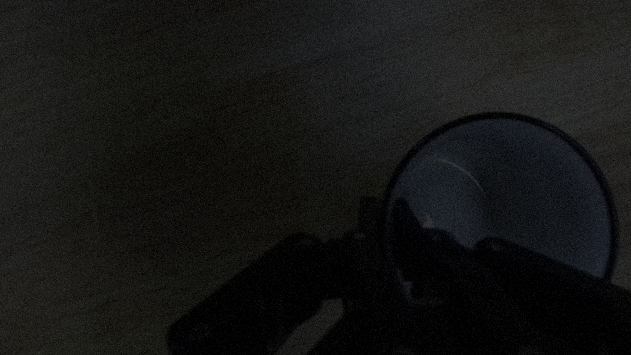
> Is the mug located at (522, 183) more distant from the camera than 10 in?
no
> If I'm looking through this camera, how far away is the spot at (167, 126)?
9.6 in, roughly.
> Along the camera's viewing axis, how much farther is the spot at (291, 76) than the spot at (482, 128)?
2.9 in behind.
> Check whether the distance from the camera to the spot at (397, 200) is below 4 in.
no
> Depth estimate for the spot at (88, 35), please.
Somewhere near 9.9 in.
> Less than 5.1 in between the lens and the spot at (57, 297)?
no
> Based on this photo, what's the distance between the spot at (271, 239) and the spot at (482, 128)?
It comes to 5.6 in.
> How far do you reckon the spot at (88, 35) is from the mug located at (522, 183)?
Looks like 11.4 in.
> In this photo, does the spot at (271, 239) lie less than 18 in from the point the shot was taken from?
yes
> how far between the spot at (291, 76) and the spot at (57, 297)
Approximately 8.5 in.
